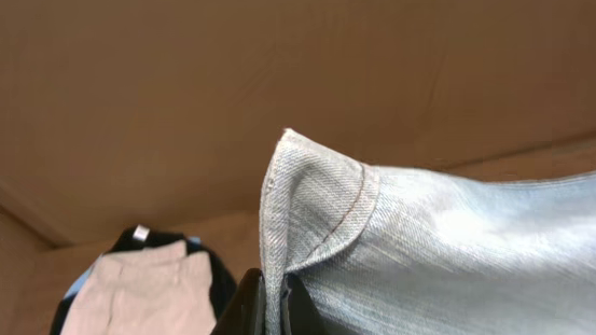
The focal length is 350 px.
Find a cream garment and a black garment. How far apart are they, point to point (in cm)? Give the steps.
Cream garment: pixel (140, 313), depth ~ 61.3 cm
Black garment: pixel (222, 291), depth ~ 66.4 cm
Difference across the image ~ 13.9 cm
Depth difference = 66.4 - 61.3 = 5.1 cm
Distance = sqrt(difference across the image**2 + depth difference**2) = sqrt(13.9**2 + 5.1**2) = 14.8 cm
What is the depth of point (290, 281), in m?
0.084
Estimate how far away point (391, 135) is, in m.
0.706
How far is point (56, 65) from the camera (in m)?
0.489
